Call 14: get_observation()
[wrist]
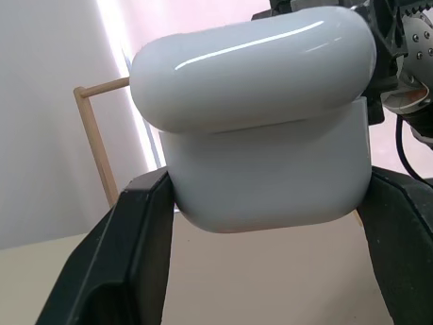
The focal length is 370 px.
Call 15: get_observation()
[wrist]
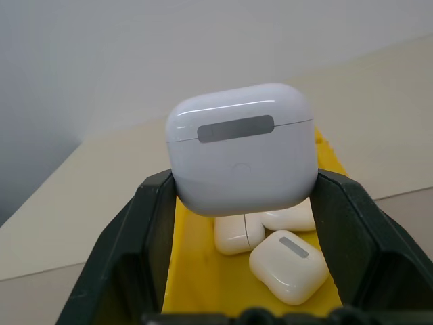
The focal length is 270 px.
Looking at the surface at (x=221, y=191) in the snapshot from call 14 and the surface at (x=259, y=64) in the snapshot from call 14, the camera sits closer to the surface at (x=259, y=64) in the snapshot from call 14.
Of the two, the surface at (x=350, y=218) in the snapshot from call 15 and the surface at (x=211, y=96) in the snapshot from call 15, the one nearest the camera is the surface at (x=350, y=218) in the snapshot from call 15.
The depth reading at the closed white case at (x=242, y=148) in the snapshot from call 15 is 8 centimetres.
